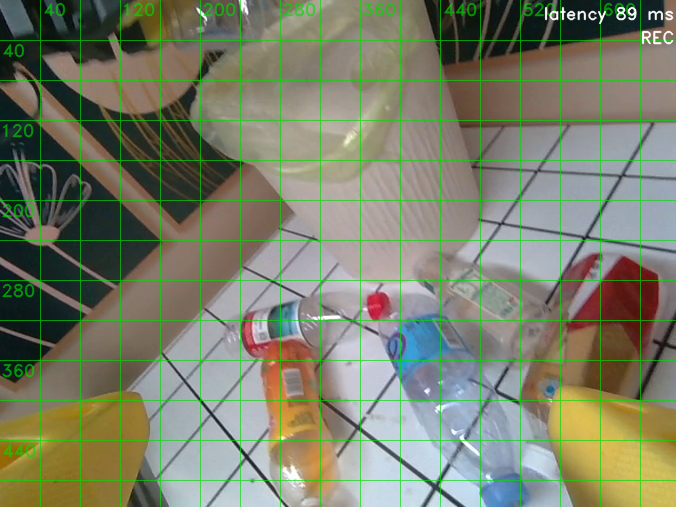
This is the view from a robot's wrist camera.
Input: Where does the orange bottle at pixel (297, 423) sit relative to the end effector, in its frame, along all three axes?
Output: left 4.1cm / down 24.5cm / forward 21.5cm
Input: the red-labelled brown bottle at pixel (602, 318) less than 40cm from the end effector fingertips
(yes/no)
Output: yes
